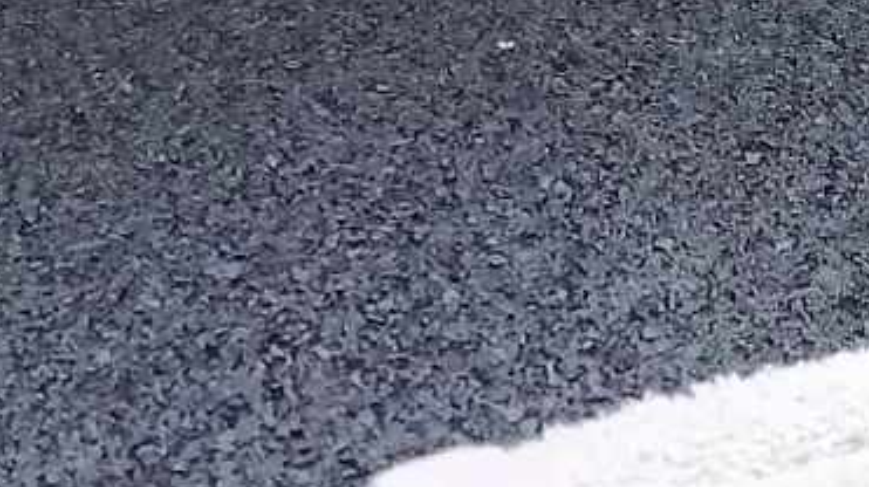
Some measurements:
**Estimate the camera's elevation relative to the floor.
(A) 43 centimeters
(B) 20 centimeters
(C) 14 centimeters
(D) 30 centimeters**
C

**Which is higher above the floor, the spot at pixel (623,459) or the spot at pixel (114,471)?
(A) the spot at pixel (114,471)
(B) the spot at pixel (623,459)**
B

